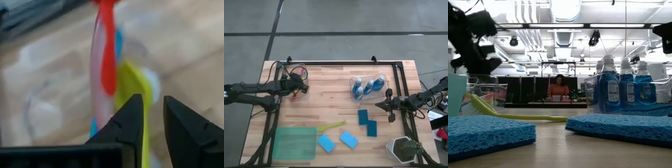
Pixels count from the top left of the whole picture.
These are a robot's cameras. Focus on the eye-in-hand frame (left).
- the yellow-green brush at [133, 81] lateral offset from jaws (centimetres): left 1.2
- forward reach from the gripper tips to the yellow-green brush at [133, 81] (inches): 1.7
